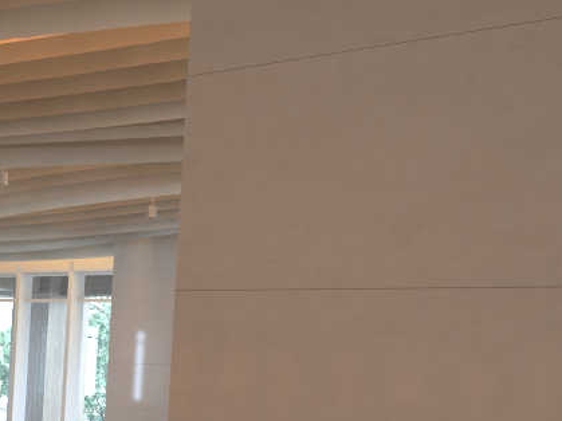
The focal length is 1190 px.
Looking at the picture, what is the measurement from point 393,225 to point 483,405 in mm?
522

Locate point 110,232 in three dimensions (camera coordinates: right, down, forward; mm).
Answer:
(-2185, 287, 15335)

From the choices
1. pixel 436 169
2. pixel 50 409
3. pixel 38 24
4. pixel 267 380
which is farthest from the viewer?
pixel 50 409

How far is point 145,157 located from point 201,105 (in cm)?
694

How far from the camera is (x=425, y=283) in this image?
9.71ft

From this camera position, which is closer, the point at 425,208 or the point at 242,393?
the point at 425,208

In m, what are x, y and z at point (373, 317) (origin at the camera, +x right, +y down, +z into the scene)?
(0.24, 0.27, 3.04)

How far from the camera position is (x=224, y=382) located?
3.30m

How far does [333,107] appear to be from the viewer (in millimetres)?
3218

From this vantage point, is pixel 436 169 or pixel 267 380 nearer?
pixel 436 169

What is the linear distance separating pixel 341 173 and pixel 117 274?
13.7 m

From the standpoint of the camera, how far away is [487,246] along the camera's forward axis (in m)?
2.88

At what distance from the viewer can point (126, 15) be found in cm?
657

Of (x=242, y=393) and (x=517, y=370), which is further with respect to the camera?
(x=242, y=393)

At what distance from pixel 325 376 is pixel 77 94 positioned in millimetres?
6278

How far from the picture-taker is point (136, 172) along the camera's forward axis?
1199 centimetres

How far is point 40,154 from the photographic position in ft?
34.2

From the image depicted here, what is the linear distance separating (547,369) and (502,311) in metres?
0.18

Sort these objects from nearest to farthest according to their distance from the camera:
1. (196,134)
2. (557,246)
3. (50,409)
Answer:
(557,246), (196,134), (50,409)

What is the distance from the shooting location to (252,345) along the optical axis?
3.26m

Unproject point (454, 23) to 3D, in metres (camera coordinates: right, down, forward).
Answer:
(0.42, -0.45, 3.04)

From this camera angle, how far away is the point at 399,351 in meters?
2.97

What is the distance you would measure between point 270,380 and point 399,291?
1.51 ft
